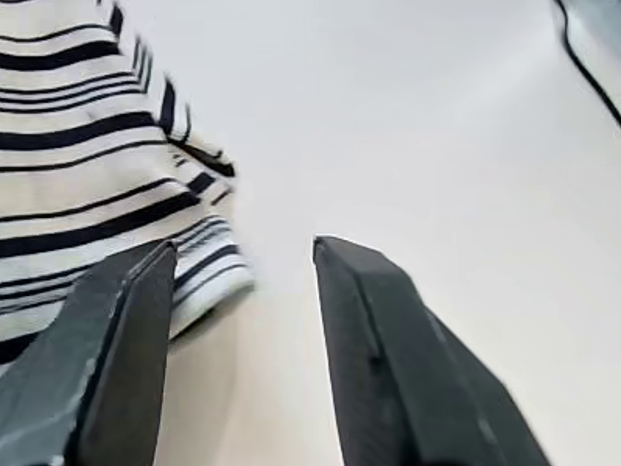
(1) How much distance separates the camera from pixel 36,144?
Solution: 11.0 cm
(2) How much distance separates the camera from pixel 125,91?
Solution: 13.1 cm
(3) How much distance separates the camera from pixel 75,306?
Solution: 6.9 cm
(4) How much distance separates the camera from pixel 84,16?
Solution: 13.8 cm
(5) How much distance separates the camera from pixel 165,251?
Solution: 9.5 cm
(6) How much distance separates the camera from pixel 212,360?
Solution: 11.5 cm
